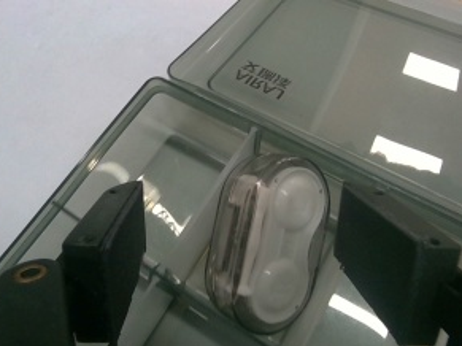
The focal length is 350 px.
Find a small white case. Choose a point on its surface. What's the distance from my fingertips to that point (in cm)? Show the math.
Where the fingertips would meet: at (237, 216), depth: about 11.2 cm
Small white case: at (270, 238), depth: about 11.8 cm
Ahead = object depth - fingertip depth = 11.8 - 11.2 = 0.6 cm
Right of the fingertips: about 1.2 cm
Down from the fingertips: about 0.8 cm
Total distance = sqrt(ahead^2 + right^2 + down^2) = sqrt(0.6^2 + 1.2^2 + 0.8^2) = 1.6 cm
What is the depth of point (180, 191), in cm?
16.4
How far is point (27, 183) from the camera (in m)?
0.172
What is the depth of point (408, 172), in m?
0.156
